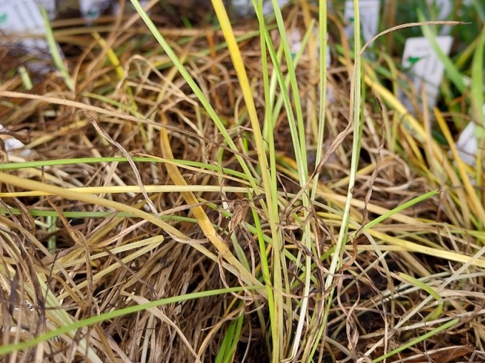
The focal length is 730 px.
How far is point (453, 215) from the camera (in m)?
0.422
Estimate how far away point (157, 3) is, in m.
0.644
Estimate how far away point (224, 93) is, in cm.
47.4
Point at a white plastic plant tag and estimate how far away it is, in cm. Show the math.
Location: (424, 68)
Endpoints: (411, 112), (428, 41)
Span in pixels = √((428 - 411)² + (112 - 41)²) = 73 px
Real span ≈ 5.0 cm
Distance from the camera = focal length · real span / span in pixels = 730 · 5.0 / 73 = 50.0 cm
